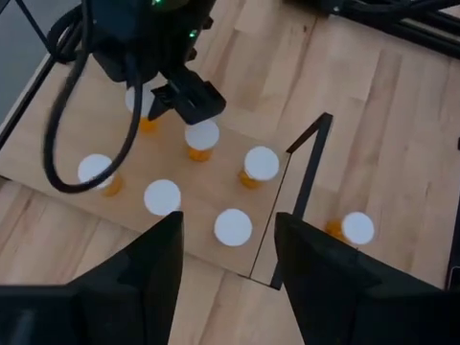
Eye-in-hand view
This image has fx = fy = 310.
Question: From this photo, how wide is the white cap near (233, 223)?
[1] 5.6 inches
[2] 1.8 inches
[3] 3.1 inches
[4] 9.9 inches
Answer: [2] 1.8 inches

